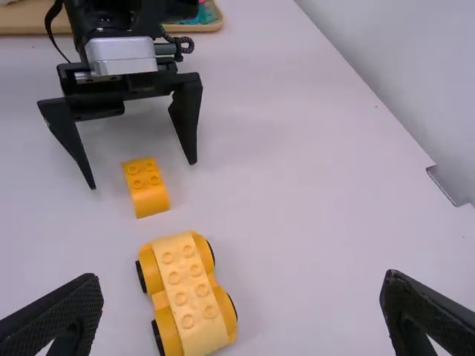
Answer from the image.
Image vertical correction to aim the jaws at the car at (188, 293) ... down
gripper advance to level with the car at (188, 293) ... 8cm
end effector lateral offset to the car at (188, 293) ... 4cm left
